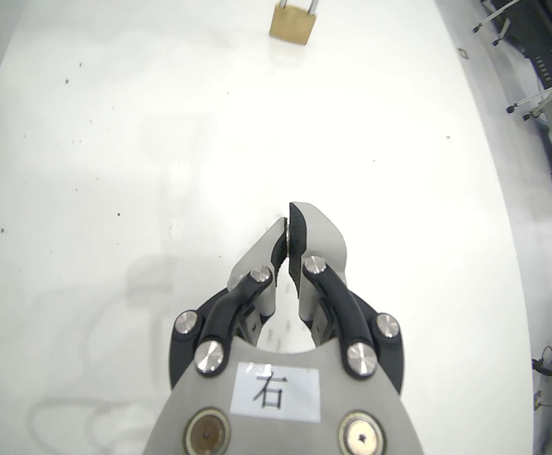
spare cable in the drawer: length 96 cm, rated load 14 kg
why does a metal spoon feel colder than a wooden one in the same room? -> Metal conducts heat away from your hand faster than wood does.
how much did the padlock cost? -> Can't tell the padlock's price from a photo.
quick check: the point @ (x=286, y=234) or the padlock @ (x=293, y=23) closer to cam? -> the point @ (x=286, y=234)
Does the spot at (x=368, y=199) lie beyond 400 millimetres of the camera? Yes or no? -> no
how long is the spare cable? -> 96 cm
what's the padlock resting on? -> It's on the white tabletop.
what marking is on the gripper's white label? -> The black character 右.
